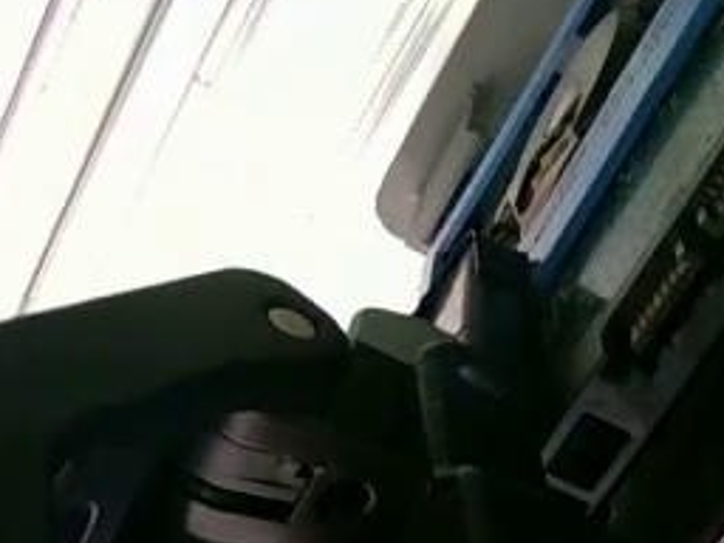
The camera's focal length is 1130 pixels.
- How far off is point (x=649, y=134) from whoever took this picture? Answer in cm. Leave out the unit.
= 14.4
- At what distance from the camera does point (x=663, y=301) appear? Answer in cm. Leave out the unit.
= 11.8
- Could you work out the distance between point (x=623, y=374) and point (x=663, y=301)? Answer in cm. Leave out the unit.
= 0.9
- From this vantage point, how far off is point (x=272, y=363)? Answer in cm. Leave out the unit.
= 10.8
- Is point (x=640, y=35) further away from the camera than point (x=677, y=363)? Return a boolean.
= true
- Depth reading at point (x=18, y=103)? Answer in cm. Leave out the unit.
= 33.0
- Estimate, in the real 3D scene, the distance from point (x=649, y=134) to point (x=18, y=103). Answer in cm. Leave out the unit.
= 22.8
